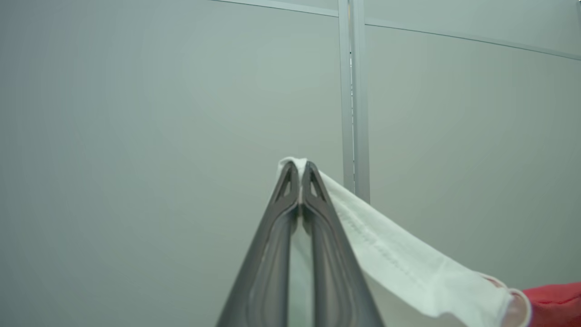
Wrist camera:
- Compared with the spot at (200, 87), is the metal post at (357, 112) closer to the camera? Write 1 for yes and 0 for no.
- 0
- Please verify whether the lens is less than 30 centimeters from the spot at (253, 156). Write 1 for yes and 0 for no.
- 0
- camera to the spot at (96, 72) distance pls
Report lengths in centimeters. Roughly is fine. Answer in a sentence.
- The spot at (96, 72) lies at roughly 42 centimeters from the camera.
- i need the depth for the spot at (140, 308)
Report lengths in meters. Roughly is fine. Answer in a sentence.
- Looking through the camera, the spot at (140, 308) is about 0.44 meters away.
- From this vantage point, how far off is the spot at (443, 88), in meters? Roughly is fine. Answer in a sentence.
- From the lens, the spot at (443, 88) is about 0.64 meters away.
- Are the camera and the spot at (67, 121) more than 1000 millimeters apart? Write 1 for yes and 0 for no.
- 0
